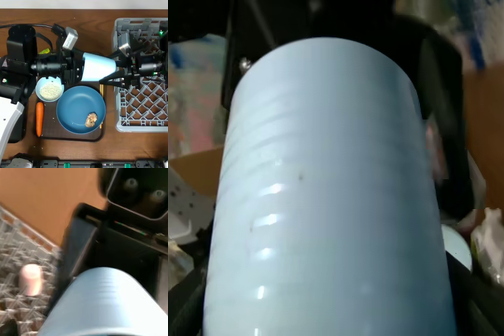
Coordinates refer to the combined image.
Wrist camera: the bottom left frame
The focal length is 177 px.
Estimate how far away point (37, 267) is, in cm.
54.1
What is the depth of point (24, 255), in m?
0.703
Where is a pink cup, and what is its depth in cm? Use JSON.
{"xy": [30, 279], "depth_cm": 51.5}
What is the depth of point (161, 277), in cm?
12.2
